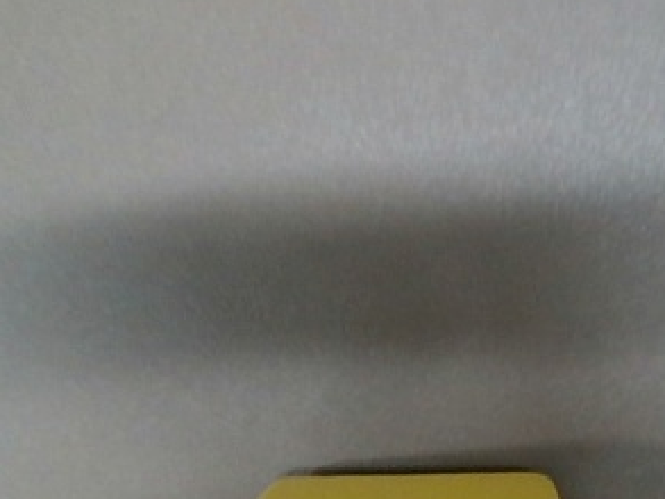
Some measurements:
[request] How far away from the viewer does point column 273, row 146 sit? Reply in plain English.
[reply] Looking through the camera, point column 273, row 146 is about 16.5 centimeters away.
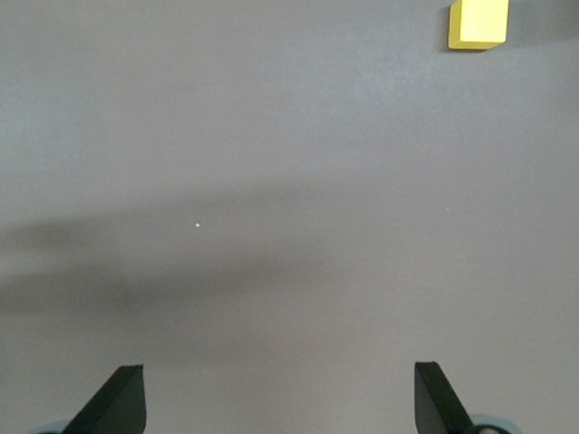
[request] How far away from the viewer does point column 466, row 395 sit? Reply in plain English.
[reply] Looking through the camera, point column 466, row 395 is about 60.7 centimeters away.
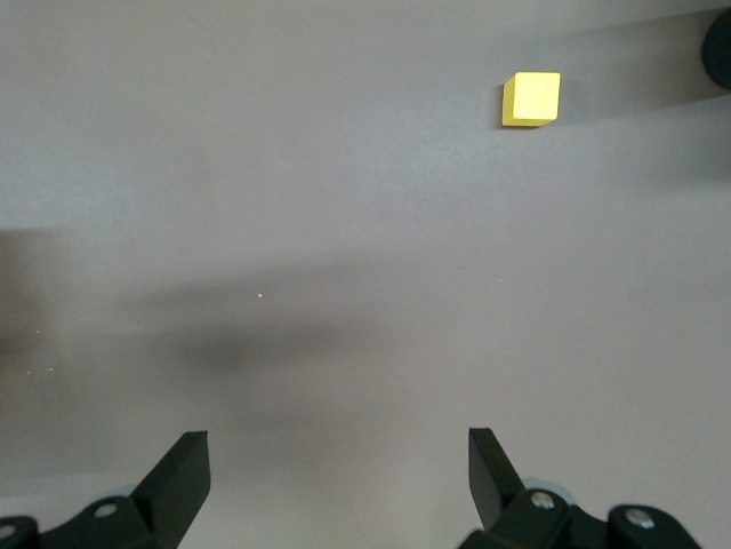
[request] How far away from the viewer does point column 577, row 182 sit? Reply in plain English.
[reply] Looking through the camera, point column 577, row 182 is about 54.4 centimeters away.
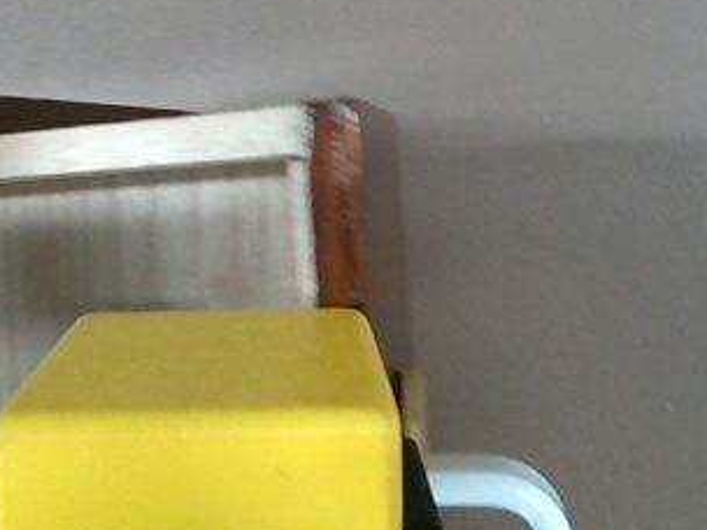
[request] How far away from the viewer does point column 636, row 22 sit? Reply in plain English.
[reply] Looking through the camera, point column 636, row 22 is about 31.3 centimeters away.
